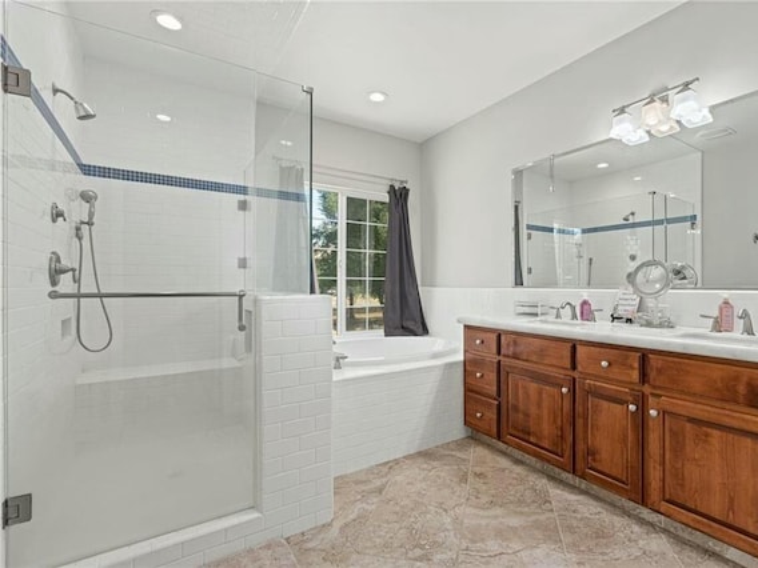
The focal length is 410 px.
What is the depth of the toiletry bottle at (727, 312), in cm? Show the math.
Edge pixels: (726, 297), (726, 332)
True size ≈ 16.4 cm
Size in the image = 332 - 297 = 35 px
Depth = focal length * true size / size in the image = 410 * 16.4 / 35 = 192.1 cm
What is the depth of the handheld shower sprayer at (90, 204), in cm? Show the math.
Edge pixels: (87, 189), (91, 226)
True size ≈ 18.2 cm
Size in the image = sqrt((91 - 87)^2 + (226 - 189)^2) = 37 px
Depth = focal length * true size / size in the image = 410 * 18.2 / 37 = 201.7 cm
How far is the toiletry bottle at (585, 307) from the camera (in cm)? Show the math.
Edge pixels: (584, 296), (587, 321)
True size ≈ 15.8 cm
Size in the image = sqrt((587 - 584)^2 + (321 - 296)^2) = 25 px
Depth = focal length * true size / size in the image = 410 * 15.8 / 25 = 259.1 cm
